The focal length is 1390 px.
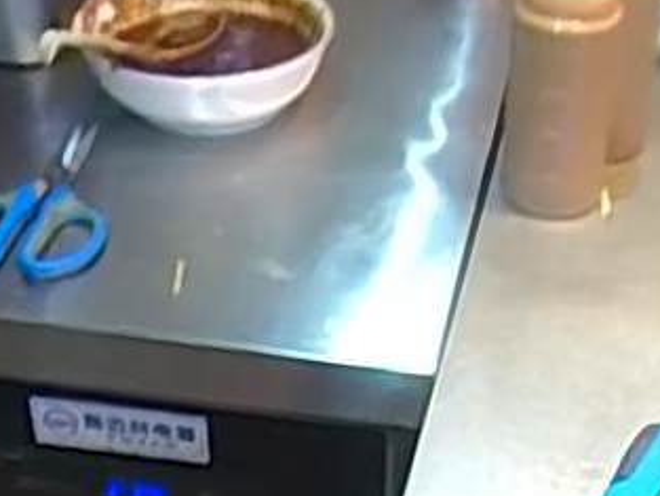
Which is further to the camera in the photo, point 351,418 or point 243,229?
point 243,229

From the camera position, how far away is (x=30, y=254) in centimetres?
83.8

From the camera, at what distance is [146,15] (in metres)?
1.021

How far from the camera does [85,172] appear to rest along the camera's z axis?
36.70 inches

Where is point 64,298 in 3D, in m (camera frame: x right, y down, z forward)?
(-0.153, 0.029, 0.815)

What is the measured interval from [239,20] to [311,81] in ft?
0.291

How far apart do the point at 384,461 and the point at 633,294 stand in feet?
0.596

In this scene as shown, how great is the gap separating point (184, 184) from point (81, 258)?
0.112m

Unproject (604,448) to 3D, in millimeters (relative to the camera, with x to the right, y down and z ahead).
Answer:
(145, 106, 726)

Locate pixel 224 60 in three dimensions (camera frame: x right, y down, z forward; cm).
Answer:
(-7.5, -13.5, 100.9)

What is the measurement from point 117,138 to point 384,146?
0.189 meters

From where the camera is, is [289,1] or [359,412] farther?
[289,1]

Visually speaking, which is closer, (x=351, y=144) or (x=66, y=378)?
(x=66, y=378)

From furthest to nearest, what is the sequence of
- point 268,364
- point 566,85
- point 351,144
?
point 351,144 → point 566,85 → point 268,364

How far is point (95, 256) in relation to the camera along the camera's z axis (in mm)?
826

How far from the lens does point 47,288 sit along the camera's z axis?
0.818 metres

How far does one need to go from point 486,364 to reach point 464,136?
28.0 cm

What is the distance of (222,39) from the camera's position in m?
1.016

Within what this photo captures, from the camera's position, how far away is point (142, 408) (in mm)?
826

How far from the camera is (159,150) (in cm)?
95.7

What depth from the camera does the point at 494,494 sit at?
0.700 metres

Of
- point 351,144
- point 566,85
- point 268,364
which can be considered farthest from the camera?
point 351,144

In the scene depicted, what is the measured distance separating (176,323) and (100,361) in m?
0.063
